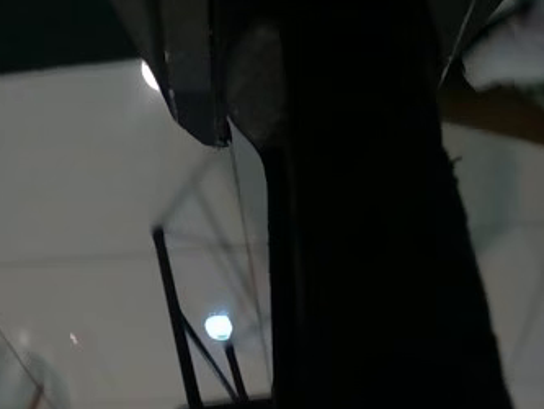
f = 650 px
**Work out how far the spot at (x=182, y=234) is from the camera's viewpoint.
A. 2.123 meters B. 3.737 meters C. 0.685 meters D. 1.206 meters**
D.

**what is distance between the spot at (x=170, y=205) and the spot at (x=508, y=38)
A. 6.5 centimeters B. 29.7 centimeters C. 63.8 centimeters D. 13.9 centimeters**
C.

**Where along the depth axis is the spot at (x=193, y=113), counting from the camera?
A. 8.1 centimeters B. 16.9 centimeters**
A.

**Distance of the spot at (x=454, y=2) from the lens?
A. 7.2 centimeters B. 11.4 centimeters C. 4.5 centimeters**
A.

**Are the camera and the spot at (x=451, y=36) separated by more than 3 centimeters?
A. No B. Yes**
B.

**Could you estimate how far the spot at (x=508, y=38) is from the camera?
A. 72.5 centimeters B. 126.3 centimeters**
A.

